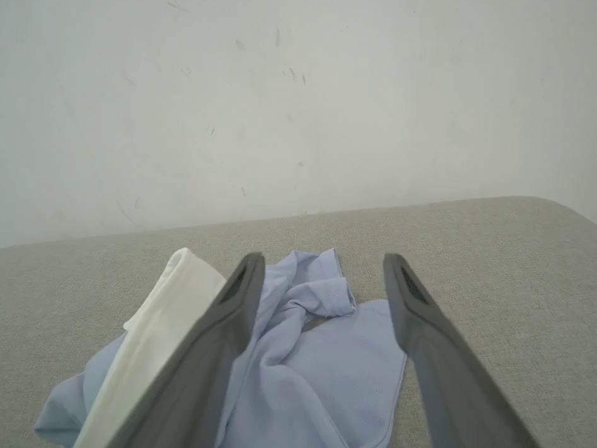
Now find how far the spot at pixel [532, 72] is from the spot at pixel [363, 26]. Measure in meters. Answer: 0.308 m
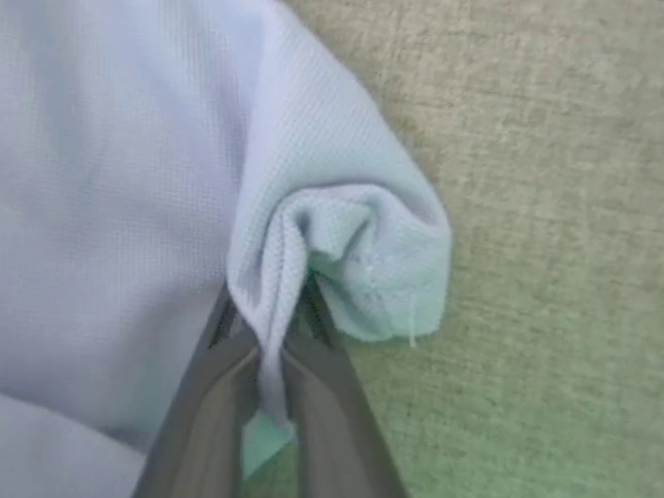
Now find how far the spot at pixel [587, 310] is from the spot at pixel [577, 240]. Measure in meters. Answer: 0.012 m
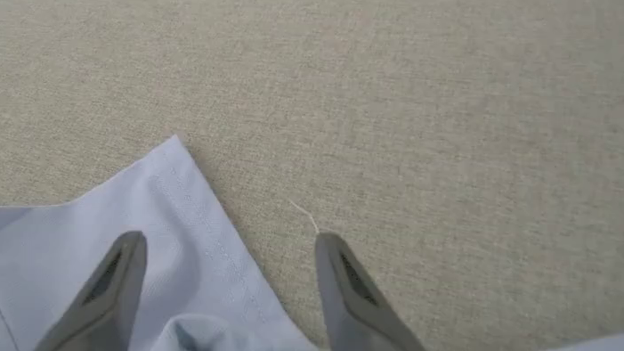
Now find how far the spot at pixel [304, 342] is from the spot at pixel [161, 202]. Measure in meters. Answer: 0.090 m
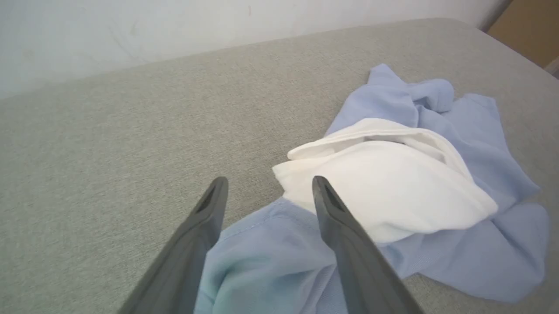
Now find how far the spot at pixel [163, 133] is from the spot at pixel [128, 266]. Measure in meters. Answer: 0.128 m
